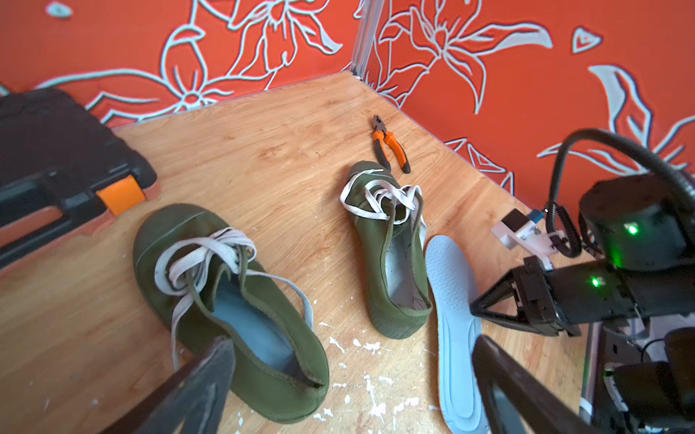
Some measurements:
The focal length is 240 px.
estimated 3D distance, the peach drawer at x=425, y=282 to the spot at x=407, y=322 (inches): Not in this picture.
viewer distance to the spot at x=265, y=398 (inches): 8
